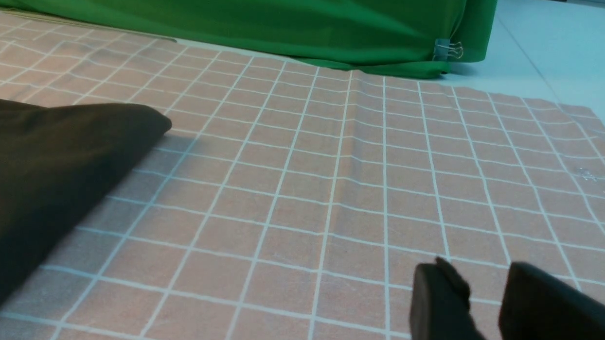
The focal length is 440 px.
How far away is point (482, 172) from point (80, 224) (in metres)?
0.363

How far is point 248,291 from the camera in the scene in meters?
0.293

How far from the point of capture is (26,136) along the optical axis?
1.320ft

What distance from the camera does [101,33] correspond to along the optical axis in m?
0.660

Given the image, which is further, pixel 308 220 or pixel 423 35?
pixel 423 35

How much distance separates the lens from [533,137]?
51.5 centimetres

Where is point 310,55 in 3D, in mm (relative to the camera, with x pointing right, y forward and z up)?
(13, 690, 178)

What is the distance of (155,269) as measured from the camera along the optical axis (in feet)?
0.992

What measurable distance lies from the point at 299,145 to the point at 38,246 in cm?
24.3

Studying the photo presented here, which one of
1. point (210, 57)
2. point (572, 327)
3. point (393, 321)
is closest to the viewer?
point (572, 327)

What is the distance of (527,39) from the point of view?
0.855 metres

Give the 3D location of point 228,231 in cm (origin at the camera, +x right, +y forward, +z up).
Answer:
(-5.7, 33.9, -4.7)

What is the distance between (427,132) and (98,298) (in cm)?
37.0

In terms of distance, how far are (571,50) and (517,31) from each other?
111 mm

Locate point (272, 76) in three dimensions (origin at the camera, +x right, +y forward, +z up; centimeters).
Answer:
(-4.0, 59.0, 12.4)

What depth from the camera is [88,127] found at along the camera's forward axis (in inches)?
15.75

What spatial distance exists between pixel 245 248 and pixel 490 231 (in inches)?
8.01

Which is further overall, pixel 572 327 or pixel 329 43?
pixel 329 43

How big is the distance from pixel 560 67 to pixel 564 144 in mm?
298

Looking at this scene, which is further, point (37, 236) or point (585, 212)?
point (585, 212)

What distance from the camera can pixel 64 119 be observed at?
41.6 centimetres

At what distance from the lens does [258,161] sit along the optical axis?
1.380ft

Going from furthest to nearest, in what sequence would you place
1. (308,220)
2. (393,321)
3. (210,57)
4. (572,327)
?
(210,57) > (308,220) > (393,321) > (572,327)
